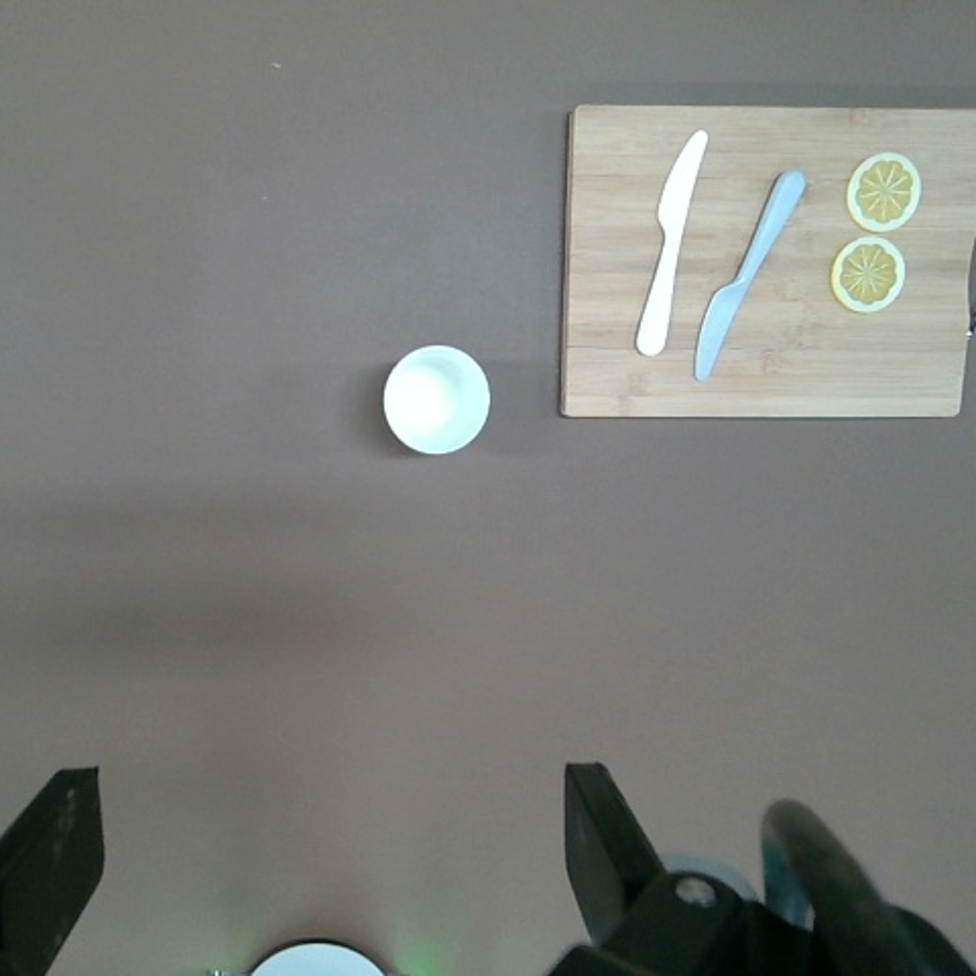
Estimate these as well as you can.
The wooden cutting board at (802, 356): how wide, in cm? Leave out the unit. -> 32.7
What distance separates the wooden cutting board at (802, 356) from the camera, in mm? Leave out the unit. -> 633
